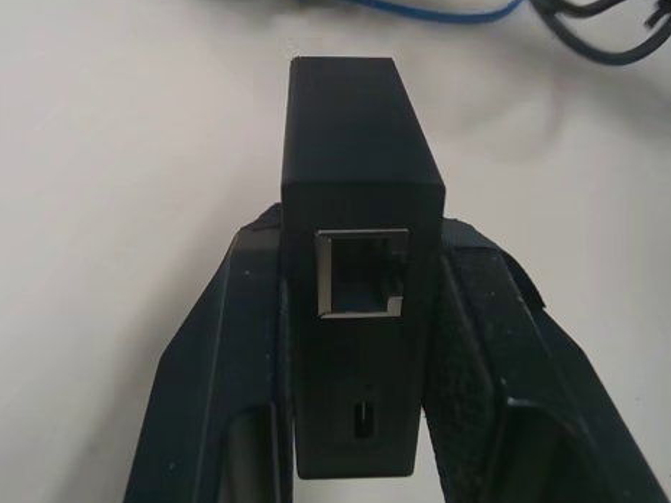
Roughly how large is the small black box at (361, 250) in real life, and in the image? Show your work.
Real span ≈ 7.2 cm
Edges: (357, 475), (366, 58)
Apparent span = √((366 - 357)² + (475 - 58)²) = 417 px
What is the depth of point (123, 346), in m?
0.14
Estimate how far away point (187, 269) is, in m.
0.16
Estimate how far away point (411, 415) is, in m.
0.08
